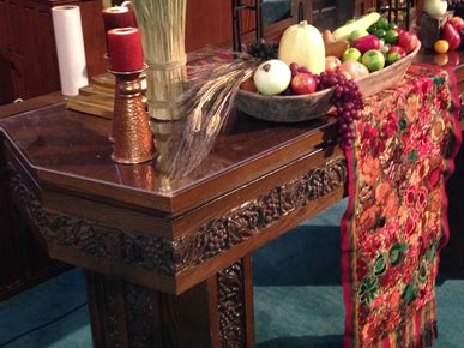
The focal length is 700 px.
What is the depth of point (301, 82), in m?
1.38
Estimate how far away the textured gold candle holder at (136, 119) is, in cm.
124.0
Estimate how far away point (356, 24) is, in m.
1.67
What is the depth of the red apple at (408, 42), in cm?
166.3
